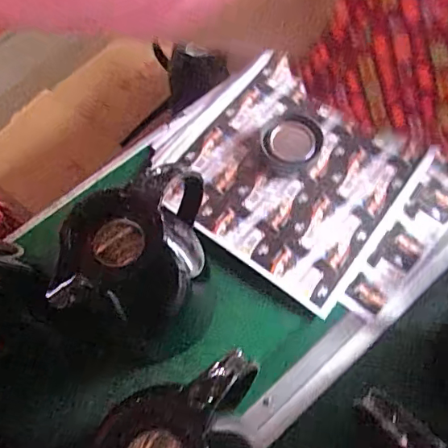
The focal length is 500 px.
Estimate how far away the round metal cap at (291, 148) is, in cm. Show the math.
Opposite edges: (260, 143), (323, 143)
Physical size ≈ 7.2 cm
Apparent size = 323 − 260 = 63 px
Depth = focal length × physical size ÷ apparent size = 500 × 7.2 ÷ 63 = 57.1 cm
